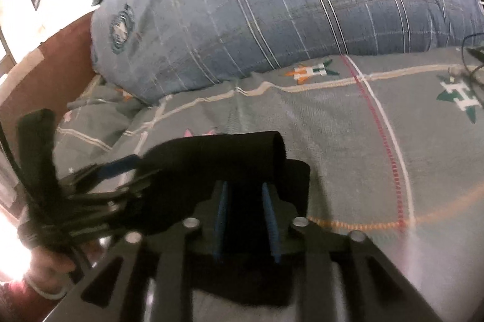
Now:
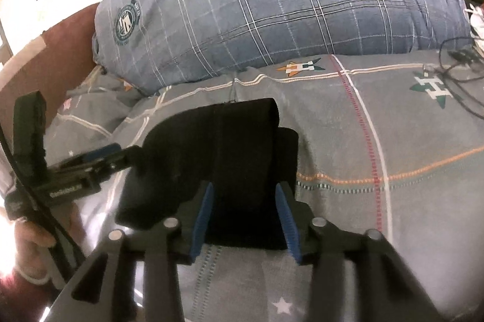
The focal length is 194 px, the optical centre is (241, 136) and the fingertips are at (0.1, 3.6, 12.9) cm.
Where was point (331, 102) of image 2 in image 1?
[348, 119]
